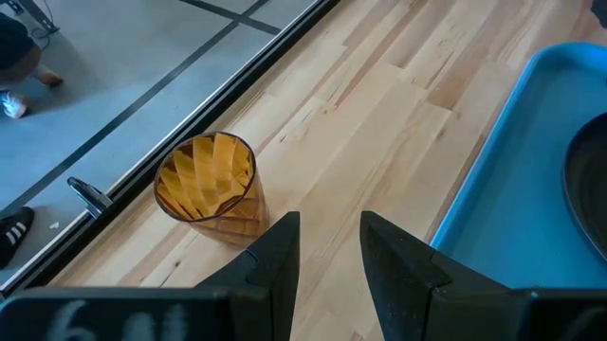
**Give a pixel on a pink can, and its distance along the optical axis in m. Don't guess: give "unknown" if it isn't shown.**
unknown

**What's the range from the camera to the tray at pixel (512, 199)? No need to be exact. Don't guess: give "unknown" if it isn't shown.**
0.33 m

